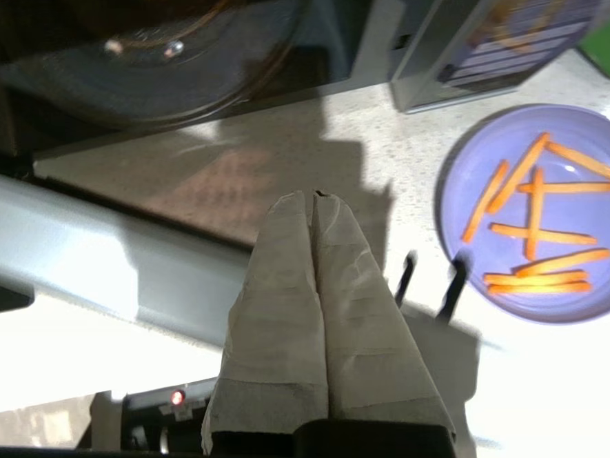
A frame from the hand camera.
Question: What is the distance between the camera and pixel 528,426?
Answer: Approximately 43.0 centimetres.

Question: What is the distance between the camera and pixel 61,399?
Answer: Approximately 41.7 centimetres.

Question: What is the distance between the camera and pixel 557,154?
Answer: Approximately 43.1 centimetres.

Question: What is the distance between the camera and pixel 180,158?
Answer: Approximately 42.5 centimetres.

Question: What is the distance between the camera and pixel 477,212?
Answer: Approximately 42.3 centimetres.

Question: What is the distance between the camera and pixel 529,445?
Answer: Approximately 43.0 centimetres.

